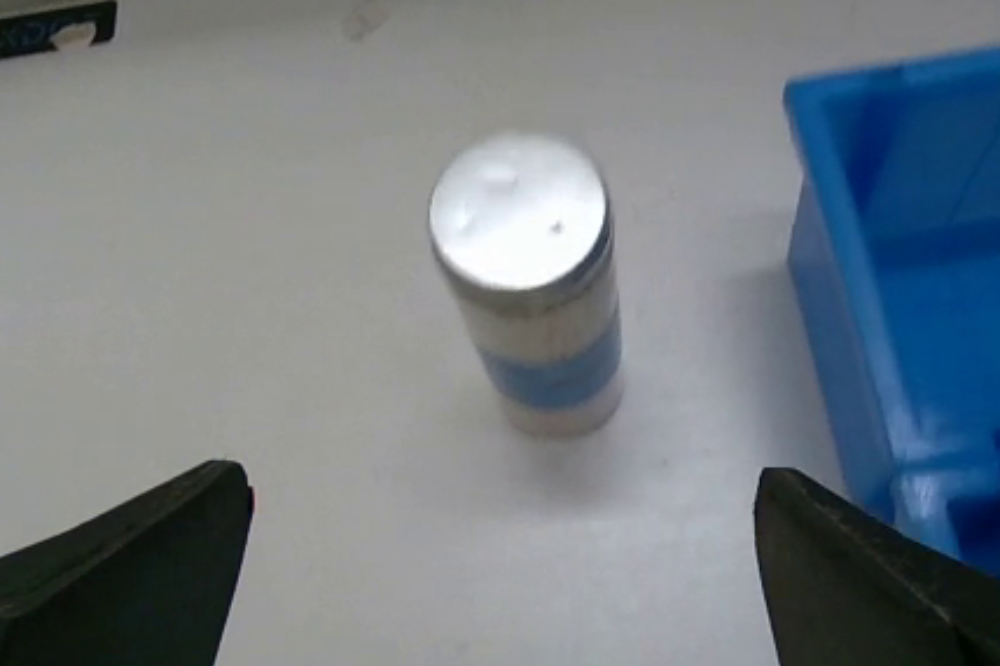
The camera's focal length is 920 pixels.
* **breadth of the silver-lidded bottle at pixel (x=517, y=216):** 5.4 cm
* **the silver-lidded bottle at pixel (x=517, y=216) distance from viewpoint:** 28.6 cm
